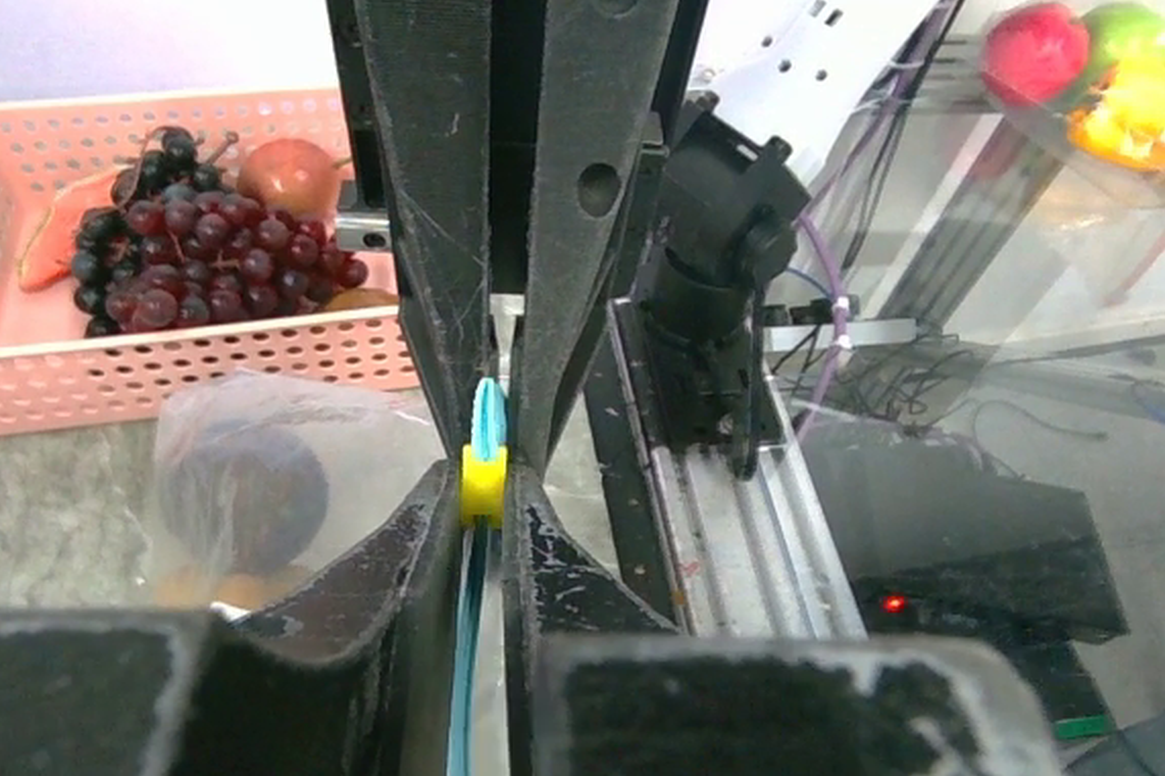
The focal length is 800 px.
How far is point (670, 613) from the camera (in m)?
0.42
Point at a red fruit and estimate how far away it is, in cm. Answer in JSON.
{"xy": [1035, 52], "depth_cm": 64.7}
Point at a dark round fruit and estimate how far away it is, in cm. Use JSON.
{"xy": [86, 266], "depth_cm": 43.4}
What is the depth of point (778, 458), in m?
0.47
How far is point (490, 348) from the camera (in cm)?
15.1
